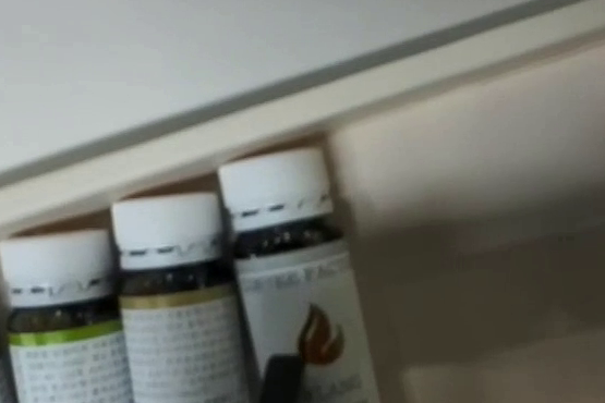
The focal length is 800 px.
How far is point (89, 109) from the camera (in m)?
0.177
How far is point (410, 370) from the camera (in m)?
0.188
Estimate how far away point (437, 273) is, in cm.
18.4
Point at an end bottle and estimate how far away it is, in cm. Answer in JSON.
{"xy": [316, 306], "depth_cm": 16.7}
